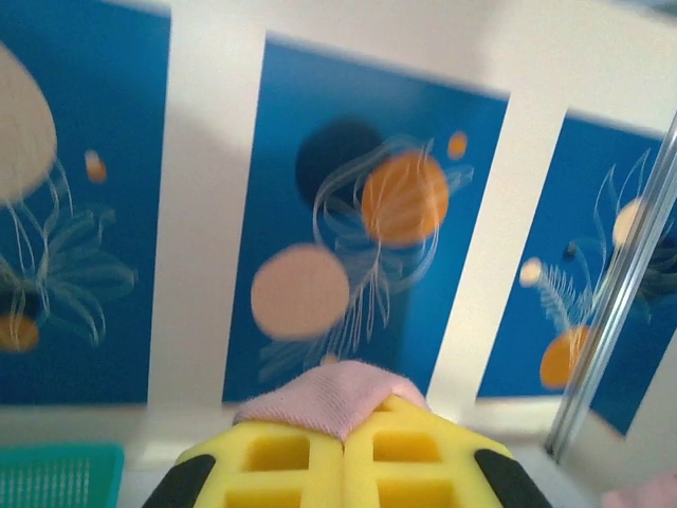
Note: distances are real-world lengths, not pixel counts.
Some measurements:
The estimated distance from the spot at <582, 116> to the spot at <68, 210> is 34.0 in.
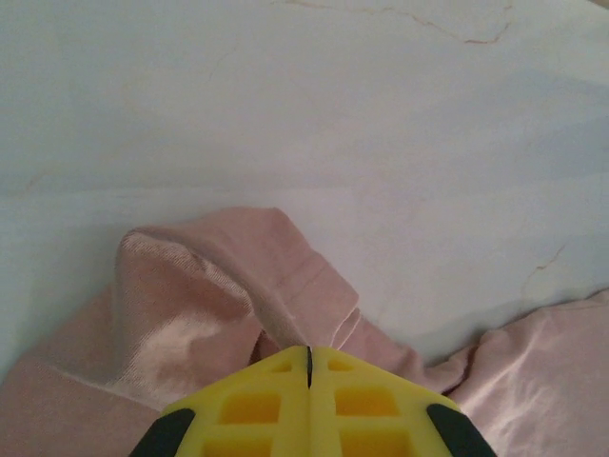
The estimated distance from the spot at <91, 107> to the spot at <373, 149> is 5.3 in.
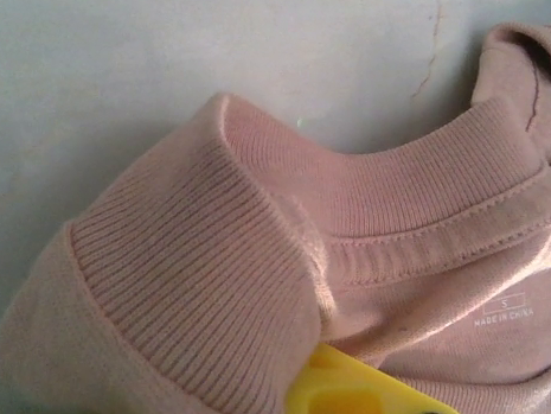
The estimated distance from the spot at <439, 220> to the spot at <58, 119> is 2.7 in.
